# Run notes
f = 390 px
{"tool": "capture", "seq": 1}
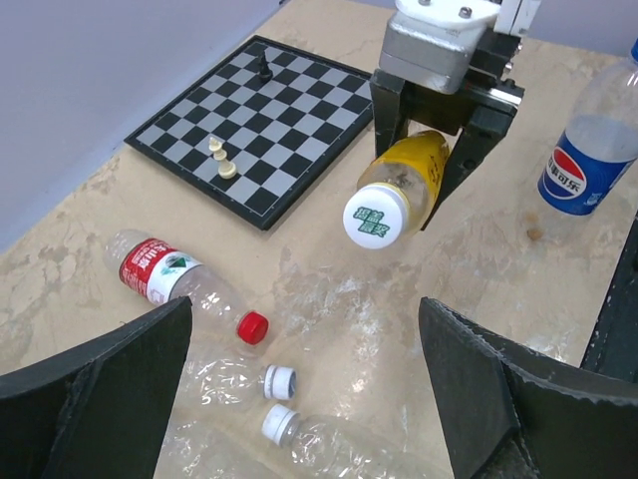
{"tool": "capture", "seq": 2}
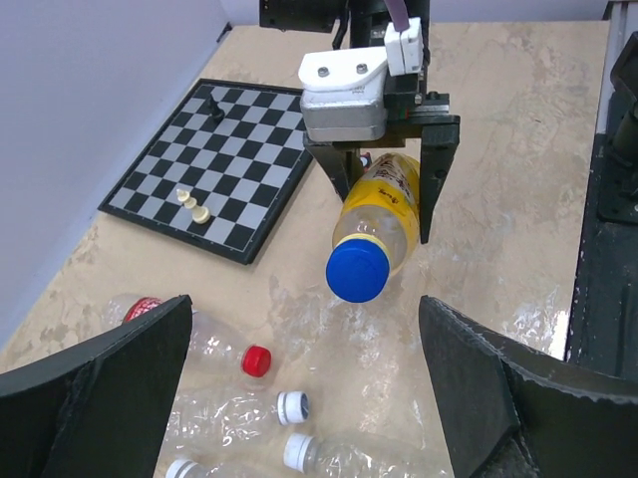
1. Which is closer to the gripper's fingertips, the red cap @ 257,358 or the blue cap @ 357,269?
The blue cap
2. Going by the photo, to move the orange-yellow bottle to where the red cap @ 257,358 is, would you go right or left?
Left
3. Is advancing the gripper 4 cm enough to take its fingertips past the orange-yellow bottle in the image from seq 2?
No
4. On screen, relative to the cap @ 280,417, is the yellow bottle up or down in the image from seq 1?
Up
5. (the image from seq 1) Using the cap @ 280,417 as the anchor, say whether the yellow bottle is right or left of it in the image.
Right
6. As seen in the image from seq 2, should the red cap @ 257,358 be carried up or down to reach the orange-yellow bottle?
Up
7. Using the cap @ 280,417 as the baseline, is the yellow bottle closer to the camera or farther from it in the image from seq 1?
Closer
